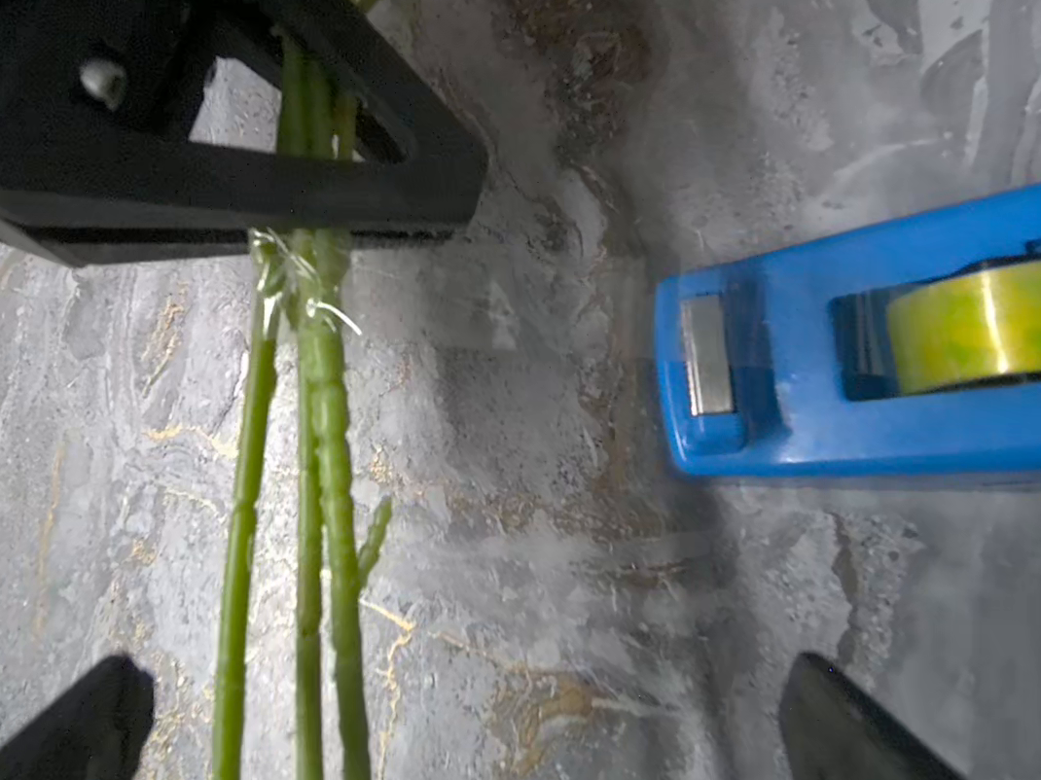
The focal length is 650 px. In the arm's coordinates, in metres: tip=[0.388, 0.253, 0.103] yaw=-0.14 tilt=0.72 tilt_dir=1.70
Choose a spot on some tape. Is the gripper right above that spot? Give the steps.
Tape: at (1002, 330)
Where the gripper would land: (545, 597)
Offset right in the image ≈ 0.093 m
Offset up in the image ≈ 0.056 m
Image right, in the arm's axes = (cos(yaw), sin(yaw)) = (cos(-0.14), sin(-0.14)) = (0.990, -0.140)
Image up, in the arm's axes = (-sin(yaw), cos(yaw)) = (0.140, 0.990)
Move = offset right · image right + offset up · image up = 0.093 · (0.990, -0.140) + 0.056 · (0.140, 0.990) = (0.100, 0.042) m
Target = tip + move = (0.388, 0.253) + (0.100, 0.042) = (0.488, 0.295) m
Distance to move = √(0.100² + 0.042²) = 0.108 m
Lined up (within 0.02 m)? 0.108 ≥ 0.02, so no
